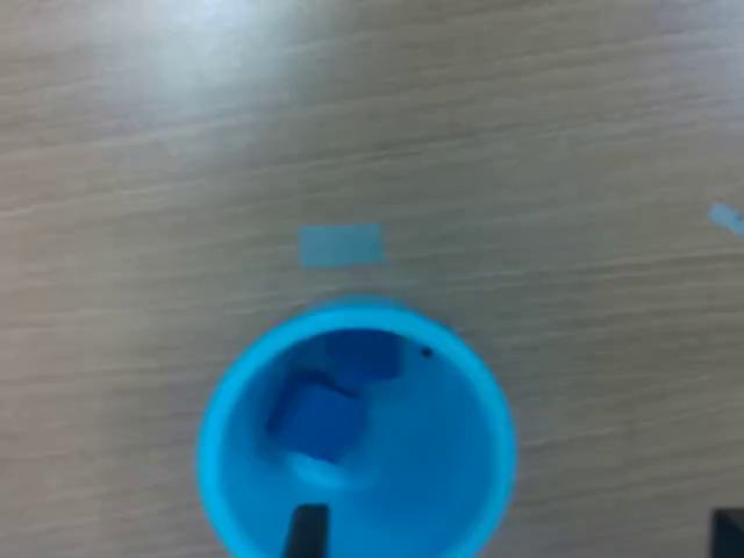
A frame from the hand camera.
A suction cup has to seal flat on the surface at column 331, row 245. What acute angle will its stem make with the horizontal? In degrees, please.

Roughly 90 deg

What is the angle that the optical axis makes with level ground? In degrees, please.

Roughly 80 deg

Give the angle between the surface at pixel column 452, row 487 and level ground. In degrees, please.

Roughly 87 deg

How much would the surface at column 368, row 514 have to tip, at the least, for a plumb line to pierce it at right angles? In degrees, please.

Roughly 88 deg

